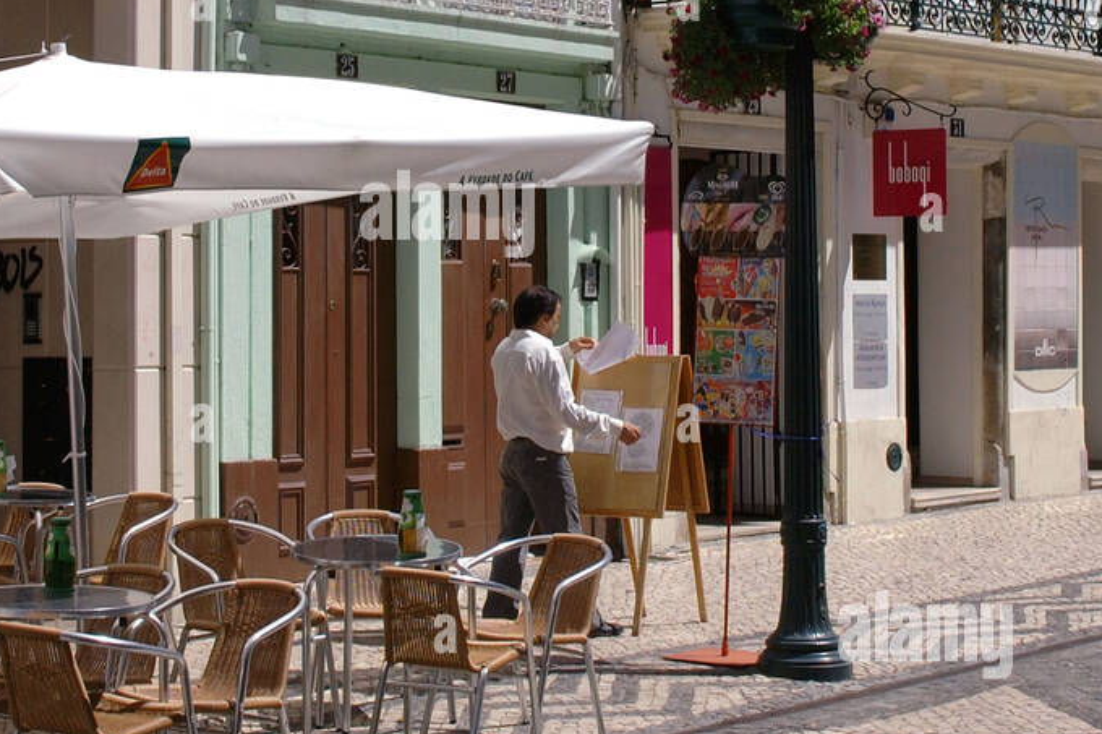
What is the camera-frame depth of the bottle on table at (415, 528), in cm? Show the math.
Edges: (412, 488), (416, 558)
Actual span parallel to the image plane ≈ 27.3 cm
Span in pixels = √((416 - 412)² + (558 - 488)²) = 70 px
Focal length ≈ 2040 px
Distance = focal length · actual span / span in pixels = 2040 · 27.3 / 70 = 795.6 cm
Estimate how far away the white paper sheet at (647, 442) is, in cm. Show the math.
Edges: (643, 408), (636, 473)
Actual span parallel to the image plane ≈ 33.8 cm
Span in pixels = √((643 - 636)² + (473 - 408)²) = 65 px
Distance = focal length · actual span / span in pixels = 2040 · 33.8 / 65 = 1060.8 cm
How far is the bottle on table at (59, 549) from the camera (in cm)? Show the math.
Edges: (59, 516), (59, 592)
Actual span parallel to the image plane ≈ 25.3 cm
Span in pixels = 592 - 516 = 76 px
Distance = focal length · actual span / span in pixels = 2040 · 25.3 / 76 = 679.1 cm
